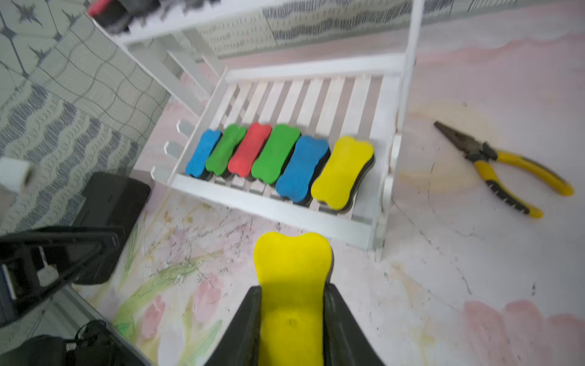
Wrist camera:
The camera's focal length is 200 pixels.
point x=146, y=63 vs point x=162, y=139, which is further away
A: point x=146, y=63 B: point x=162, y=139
B
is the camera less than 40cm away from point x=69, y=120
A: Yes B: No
B
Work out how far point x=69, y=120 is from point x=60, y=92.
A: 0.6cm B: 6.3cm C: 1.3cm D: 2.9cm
B
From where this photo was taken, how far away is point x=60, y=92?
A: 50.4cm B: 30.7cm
A
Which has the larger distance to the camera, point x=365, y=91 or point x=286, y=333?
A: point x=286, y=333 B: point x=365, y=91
B
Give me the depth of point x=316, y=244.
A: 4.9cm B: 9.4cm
B
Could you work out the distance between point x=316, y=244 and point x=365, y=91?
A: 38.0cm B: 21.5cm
B
